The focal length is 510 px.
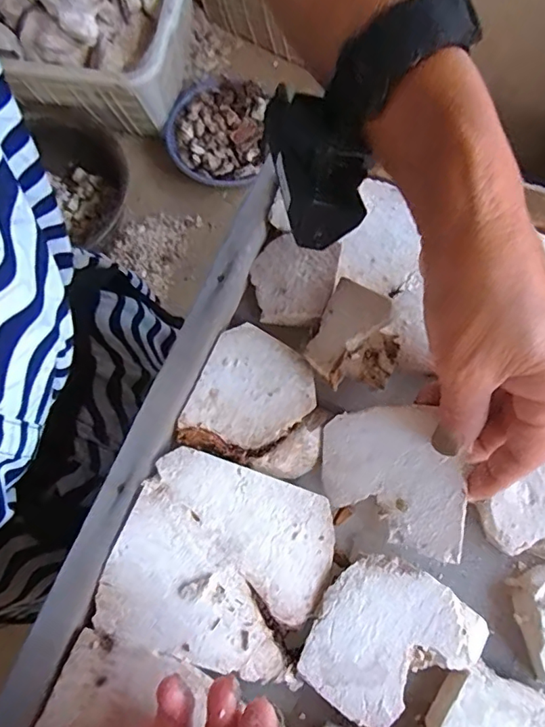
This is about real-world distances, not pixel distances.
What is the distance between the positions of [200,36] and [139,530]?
162.6cm

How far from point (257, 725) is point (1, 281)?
0.694 feet

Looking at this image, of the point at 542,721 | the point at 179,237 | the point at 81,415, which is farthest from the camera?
the point at 179,237

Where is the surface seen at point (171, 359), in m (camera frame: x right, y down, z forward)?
(-0.056, -0.001, 0.292)

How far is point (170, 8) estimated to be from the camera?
124.8 centimetres

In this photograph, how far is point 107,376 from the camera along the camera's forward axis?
37.9 cm

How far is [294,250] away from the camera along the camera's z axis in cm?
30.7

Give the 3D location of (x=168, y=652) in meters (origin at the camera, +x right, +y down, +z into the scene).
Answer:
(-0.051, 0.142, 0.241)

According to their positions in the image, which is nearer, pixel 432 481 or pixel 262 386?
pixel 432 481

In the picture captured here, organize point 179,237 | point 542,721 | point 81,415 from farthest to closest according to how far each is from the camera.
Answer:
1. point 179,237
2. point 81,415
3. point 542,721

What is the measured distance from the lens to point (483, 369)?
200 millimetres

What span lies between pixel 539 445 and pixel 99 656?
0.744 feet

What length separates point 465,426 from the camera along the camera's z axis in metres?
0.231

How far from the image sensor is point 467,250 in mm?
194

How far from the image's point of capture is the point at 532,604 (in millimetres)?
242

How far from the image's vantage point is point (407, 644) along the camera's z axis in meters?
0.237

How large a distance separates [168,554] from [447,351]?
16.8 cm

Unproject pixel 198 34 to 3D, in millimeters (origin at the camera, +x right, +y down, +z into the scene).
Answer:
(-200, -905, 1542)

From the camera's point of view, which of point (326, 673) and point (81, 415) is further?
point (81, 415)

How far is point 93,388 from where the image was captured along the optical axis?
37.3 centimetres

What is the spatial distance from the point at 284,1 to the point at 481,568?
0.291 meters

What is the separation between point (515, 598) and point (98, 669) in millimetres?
213
